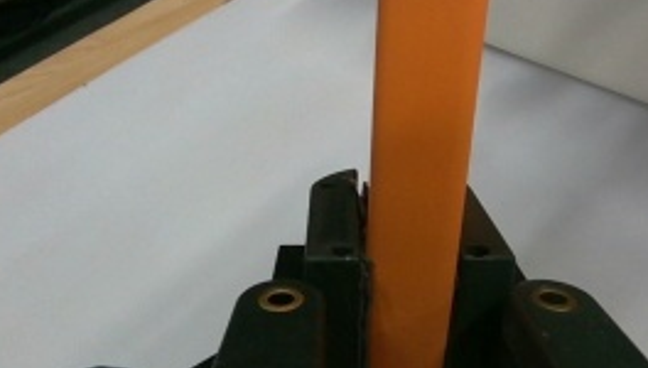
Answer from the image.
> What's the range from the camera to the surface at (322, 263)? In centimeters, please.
7.9 cm
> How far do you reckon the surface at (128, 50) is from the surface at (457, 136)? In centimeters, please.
41.2 cm
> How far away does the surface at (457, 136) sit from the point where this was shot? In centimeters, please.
7.0 cm
